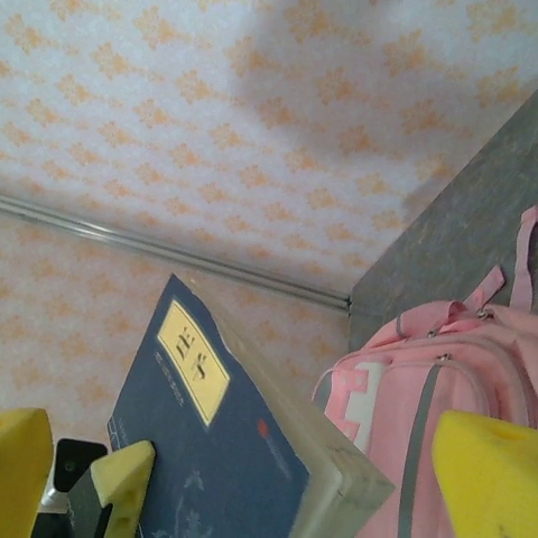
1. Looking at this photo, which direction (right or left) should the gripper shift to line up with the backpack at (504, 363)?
Right.
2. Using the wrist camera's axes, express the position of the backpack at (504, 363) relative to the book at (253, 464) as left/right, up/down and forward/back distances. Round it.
Right: 8 inches, up: 0 inches, forward: 6 inches.
